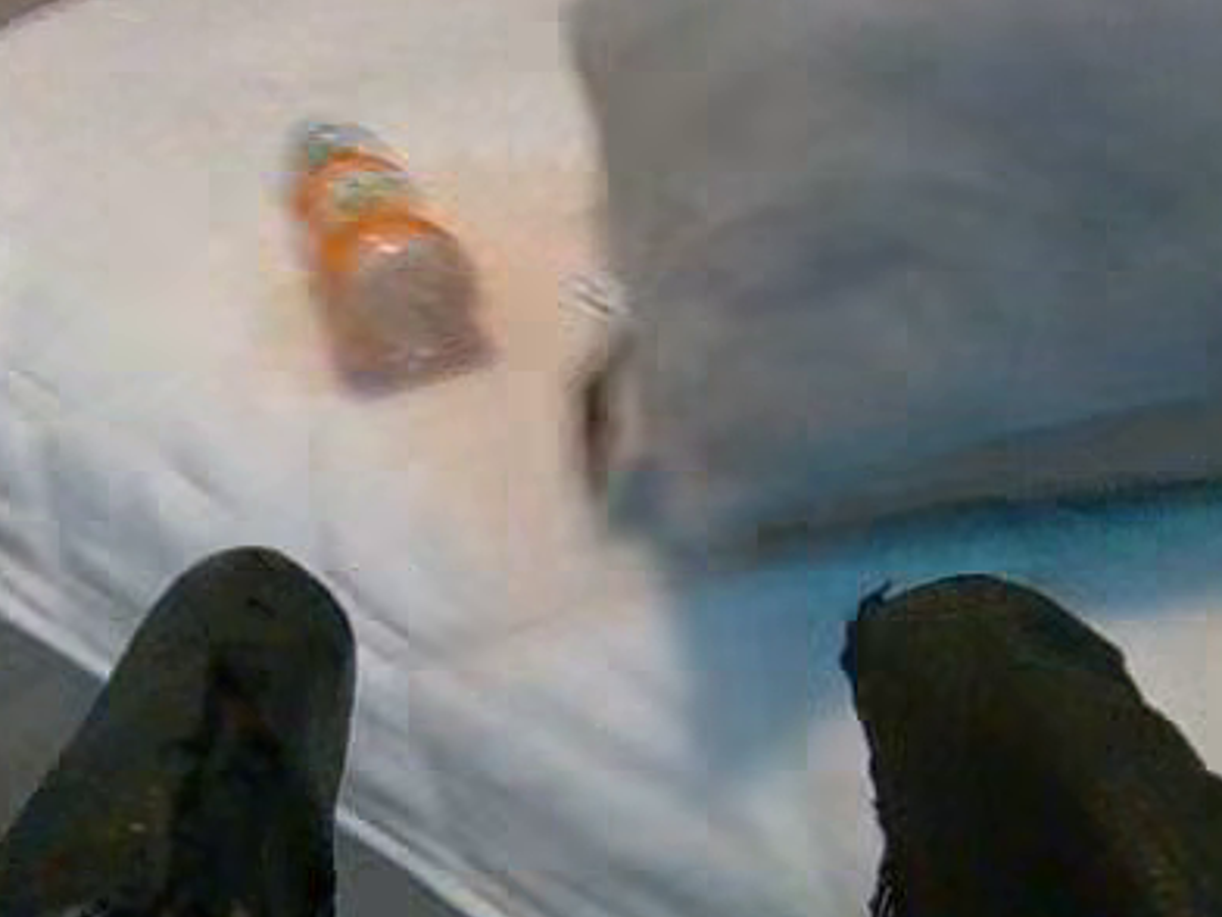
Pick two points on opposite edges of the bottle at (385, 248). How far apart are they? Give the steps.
Actual size ≈ 5.3 cm
Edge pixels: (305, 274), (448, 229)
Size in pixels = √((448 - 305)² + (274 - 229)²) = 150 px
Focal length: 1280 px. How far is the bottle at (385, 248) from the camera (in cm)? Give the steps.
Distance = focal length · actual size / size in pixels = 1280 · 5.3 / 150 = 45.2 cm
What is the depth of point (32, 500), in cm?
45.4
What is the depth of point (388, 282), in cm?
44.7
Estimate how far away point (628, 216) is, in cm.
30.4
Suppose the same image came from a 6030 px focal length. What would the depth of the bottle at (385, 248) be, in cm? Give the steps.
Distance = focal length · actual size / size in pixels = 6030 · 5.3 / 150 = 213.1 cm
